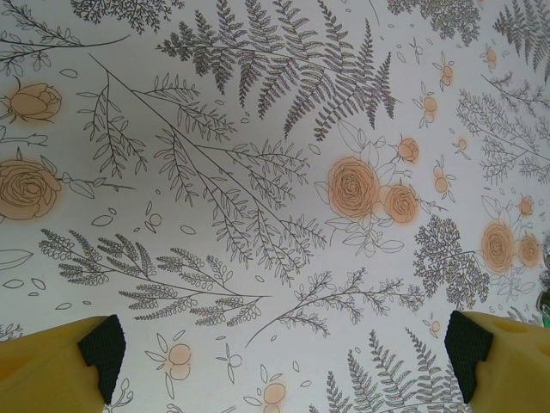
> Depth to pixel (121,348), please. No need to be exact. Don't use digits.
Nine centimetres.
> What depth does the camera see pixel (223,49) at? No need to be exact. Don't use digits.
Nineteen centimetres.
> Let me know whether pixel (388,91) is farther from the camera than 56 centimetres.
No.
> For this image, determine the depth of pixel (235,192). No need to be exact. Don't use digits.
Eighteen centimetres.
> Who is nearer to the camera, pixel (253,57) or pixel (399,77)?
Pixel (253,57).
